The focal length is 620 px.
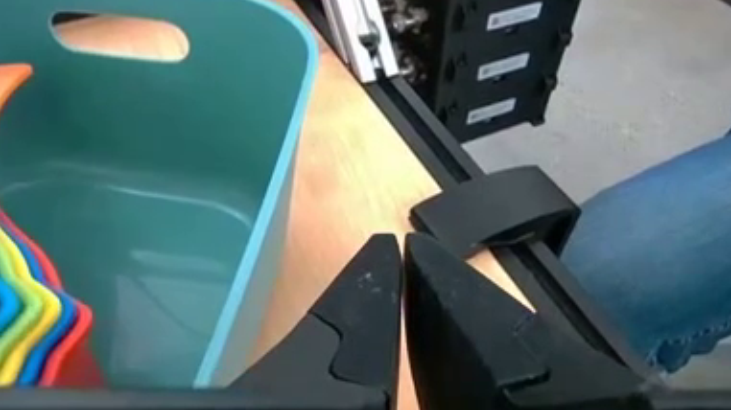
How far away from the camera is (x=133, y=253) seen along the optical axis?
0.215m

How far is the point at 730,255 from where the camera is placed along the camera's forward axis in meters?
0.503

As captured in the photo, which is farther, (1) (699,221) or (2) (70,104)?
(1) (699,221)

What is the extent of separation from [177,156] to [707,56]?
1.701 m

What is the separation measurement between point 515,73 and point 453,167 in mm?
262

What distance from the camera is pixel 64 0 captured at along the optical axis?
0.621 ft

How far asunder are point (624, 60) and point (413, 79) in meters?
1.312

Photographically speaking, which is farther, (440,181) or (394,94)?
(394,94)

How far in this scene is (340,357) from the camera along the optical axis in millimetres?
66

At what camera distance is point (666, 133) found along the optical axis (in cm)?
138.3

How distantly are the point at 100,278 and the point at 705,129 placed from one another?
57.91 inches

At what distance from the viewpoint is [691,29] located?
5.514ft

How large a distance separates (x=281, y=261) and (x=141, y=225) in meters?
0.054

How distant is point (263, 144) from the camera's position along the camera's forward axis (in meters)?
0.212

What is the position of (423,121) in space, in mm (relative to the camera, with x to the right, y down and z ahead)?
(25, -36, 268)

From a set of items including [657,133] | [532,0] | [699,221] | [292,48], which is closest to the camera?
[292,48]

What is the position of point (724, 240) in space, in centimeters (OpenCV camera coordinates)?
(28.3, 2.7, 50.1)

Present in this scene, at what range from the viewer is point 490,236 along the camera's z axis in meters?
0.216

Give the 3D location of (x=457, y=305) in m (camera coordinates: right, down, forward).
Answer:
(0.011, 0.012, 0.079)

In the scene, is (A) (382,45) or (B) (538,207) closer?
(B) (538,207)

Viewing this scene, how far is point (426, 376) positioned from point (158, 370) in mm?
122

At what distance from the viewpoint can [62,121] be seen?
22.3cm

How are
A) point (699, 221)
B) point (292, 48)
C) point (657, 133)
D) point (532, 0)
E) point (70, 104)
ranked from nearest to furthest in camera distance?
point (292, 48), point (70, 104), point (532, 0), point (699, 221), point (657, 133)
